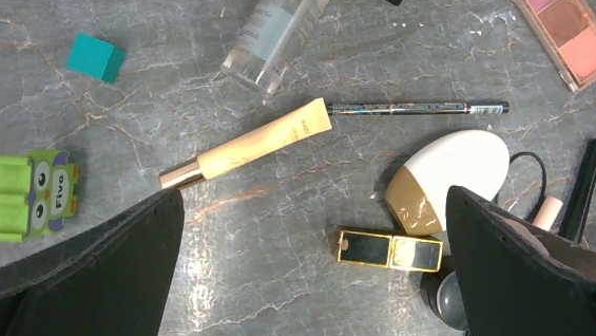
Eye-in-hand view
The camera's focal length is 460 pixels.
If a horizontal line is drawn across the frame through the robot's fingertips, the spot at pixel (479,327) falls below it.
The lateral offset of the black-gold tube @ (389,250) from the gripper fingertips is 53 mm to the right.
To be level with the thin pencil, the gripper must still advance 153 mm.
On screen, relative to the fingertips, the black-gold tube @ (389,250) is lower.
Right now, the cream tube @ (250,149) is 175 mm from the gripper tips.
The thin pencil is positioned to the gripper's right.
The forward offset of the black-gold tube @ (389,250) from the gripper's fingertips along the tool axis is 63 mm.
